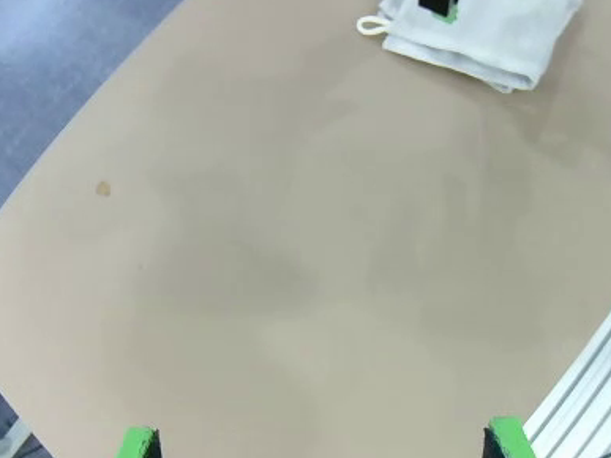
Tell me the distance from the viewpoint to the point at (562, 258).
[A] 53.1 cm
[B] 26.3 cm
A
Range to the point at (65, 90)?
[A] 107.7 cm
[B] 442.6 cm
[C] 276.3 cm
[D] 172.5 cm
D
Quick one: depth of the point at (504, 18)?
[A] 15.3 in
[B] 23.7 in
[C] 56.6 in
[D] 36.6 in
B
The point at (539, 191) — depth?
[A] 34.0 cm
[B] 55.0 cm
B
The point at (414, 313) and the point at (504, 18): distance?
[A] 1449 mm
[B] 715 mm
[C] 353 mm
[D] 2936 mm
C
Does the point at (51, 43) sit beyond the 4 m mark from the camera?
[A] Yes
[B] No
B
